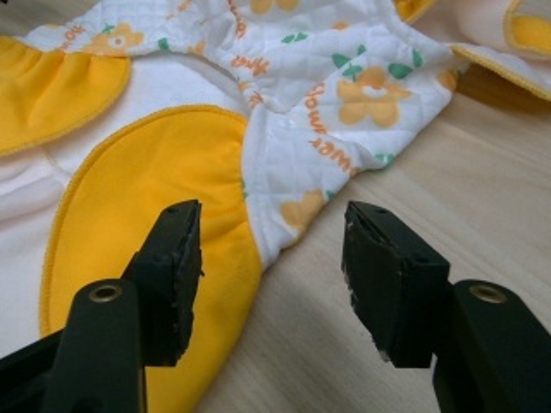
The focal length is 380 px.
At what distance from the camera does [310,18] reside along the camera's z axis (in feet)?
0.593

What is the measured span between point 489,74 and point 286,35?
9.8 cm

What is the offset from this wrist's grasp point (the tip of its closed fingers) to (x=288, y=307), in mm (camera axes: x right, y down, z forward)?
(6, 28, 16)

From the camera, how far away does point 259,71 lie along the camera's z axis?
17.3 cm

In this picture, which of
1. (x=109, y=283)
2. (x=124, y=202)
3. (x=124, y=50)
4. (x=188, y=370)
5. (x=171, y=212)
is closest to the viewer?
(x=109, y=283)

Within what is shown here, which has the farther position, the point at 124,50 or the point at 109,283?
the point at 124,50

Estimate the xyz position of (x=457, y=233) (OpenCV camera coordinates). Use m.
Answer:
(0.066, 0.010, 0.143)

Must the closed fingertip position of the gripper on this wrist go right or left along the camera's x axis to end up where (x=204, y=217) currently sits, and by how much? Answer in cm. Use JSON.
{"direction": "left", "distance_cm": 2.5}

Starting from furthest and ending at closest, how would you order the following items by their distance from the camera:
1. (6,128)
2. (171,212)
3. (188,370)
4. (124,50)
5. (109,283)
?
1. (124,50)
2. (6,128)
3. (188,370)
4. (171,212)
5. (109,283)

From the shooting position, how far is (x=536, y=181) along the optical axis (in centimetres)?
15.5

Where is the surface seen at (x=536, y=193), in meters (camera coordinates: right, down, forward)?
(0.099, -0.005, 0.152)

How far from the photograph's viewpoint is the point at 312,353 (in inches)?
4.76

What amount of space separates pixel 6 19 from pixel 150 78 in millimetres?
124

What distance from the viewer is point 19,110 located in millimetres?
167

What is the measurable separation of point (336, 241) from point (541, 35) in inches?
5.36

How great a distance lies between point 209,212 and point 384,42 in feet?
0.336

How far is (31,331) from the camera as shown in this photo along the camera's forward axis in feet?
0.403

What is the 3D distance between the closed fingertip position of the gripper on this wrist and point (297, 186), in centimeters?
3.4

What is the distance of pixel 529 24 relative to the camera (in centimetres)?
18.5

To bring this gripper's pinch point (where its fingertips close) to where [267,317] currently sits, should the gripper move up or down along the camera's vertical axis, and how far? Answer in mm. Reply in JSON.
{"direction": "down", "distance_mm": 31}

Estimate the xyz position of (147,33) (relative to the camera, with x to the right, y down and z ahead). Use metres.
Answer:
(-0.069, -0.093, 0.194)

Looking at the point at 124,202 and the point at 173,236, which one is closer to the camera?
the point at 173,236

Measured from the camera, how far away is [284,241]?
13.7 cm

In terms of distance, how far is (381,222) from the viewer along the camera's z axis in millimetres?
85

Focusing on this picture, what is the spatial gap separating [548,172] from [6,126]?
0.232m

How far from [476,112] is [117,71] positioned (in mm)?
169

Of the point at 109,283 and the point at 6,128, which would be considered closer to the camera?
the point at 109,283
